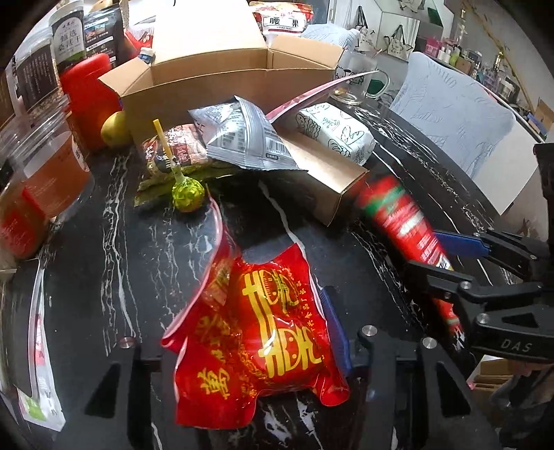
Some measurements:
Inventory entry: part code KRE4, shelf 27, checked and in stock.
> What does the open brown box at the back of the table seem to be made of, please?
Cardboard, it seems.
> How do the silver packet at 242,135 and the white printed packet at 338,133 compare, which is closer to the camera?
The silver packet.
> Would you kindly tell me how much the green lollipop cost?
Sorry, the photo can't show that.
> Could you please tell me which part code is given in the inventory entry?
The part code given is KRE4.
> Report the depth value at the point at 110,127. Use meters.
0.19 meters.
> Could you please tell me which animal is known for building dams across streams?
Beavers are known for building dams across streams.
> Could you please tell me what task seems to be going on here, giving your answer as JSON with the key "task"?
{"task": "handling packaged items on a black table with grippers"}
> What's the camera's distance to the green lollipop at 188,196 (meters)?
0.15 meters.
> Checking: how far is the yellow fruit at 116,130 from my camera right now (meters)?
0.19 meters.
